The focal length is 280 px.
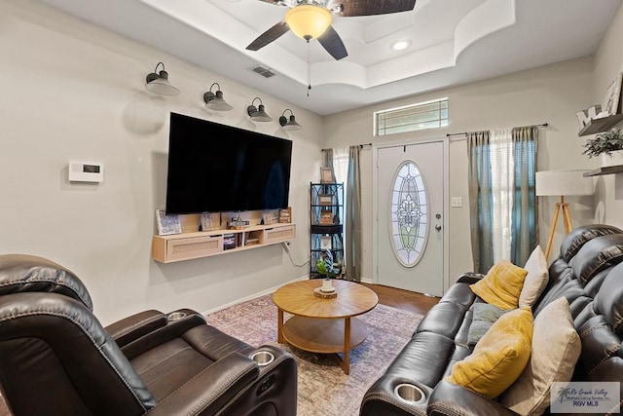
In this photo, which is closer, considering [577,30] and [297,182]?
[577,30]

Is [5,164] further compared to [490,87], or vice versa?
[490,87]

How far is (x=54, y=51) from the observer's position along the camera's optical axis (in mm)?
2254

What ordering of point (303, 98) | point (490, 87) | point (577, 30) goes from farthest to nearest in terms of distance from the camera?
point (303, 98), point (490, 87), point (577, 30)

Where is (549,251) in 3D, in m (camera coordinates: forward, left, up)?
(2.92, -2.47, -0.45)

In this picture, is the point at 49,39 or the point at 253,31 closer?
the point at 49,39

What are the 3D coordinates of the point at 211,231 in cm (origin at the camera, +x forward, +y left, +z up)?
(325, 115, -27)

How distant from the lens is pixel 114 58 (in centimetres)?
256

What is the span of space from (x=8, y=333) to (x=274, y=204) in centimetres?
327

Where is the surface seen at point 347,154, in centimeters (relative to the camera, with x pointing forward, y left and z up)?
(477, -60, 91)

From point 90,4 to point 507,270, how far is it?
397cm

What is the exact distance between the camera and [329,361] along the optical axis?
7.70ft

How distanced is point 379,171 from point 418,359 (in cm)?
325

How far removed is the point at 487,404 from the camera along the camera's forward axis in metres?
1.03

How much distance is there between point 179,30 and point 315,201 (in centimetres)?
292

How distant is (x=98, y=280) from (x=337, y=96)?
3.64 m

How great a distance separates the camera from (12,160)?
209cm

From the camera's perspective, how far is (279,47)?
3311mm

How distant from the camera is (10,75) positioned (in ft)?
6.78

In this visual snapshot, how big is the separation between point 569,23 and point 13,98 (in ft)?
14.7

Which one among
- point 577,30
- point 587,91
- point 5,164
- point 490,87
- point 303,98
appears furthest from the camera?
point 303,98

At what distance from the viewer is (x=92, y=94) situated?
2.45m

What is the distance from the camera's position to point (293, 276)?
4.53m
